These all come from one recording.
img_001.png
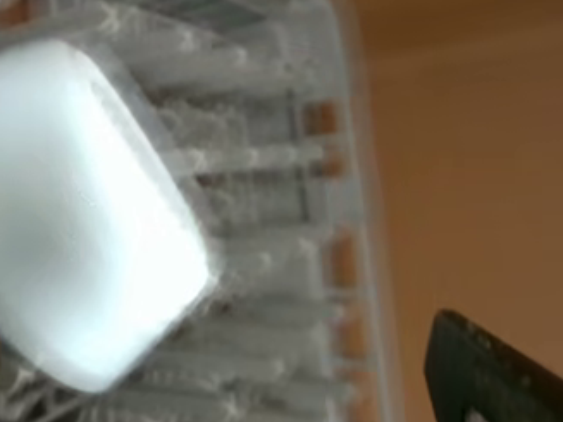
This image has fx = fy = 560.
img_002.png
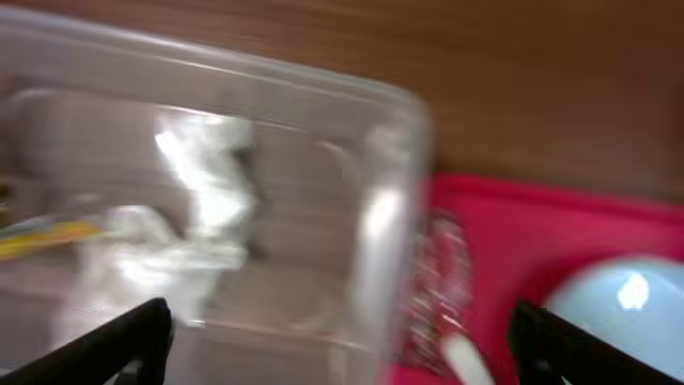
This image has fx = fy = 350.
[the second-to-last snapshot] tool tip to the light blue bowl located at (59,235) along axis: 46 mm
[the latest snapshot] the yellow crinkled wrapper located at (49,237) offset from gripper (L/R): Left 221 mm
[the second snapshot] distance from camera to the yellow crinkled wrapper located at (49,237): 258 mm
